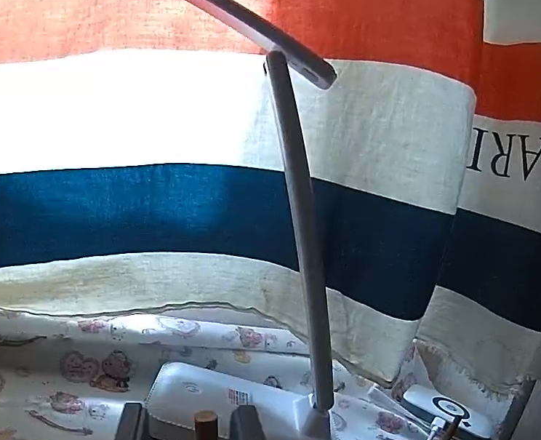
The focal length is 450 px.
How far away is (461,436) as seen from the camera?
0.349 metres

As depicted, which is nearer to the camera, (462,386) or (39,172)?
(39,172)

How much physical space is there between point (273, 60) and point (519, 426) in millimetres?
410

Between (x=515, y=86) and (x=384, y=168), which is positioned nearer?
(x=384, y=168)

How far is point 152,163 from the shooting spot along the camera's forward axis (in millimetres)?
291

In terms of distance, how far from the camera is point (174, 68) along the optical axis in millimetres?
277

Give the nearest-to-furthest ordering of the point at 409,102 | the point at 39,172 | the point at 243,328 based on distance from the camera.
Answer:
1. the point at 409,102
2. the point at 39,172
3. the point at 243,328

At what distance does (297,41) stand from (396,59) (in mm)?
57

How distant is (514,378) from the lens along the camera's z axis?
0.280 meters

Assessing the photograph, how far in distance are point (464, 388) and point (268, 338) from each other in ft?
0.829

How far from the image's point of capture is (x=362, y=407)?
0.362 meters

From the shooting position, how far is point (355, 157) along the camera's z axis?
262 millimetres

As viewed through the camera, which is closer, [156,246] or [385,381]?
[385,381]

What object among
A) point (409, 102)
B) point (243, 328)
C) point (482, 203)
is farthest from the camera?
point (243, 328)

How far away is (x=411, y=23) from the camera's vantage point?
0.772ft

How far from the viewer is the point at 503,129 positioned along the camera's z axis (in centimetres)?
31.5

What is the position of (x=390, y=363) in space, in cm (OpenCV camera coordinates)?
(7.7, 8.4, 25.9)

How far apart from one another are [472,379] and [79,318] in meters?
0.295

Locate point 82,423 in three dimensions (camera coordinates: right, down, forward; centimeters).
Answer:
(-11.2, 12.2, 23.2)

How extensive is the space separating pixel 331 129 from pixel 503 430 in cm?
36.2

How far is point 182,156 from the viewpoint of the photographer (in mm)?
297

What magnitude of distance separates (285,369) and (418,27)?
0.287 metres

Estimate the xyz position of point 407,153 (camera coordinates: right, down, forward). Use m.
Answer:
(0.078, -0.039, 0.244)
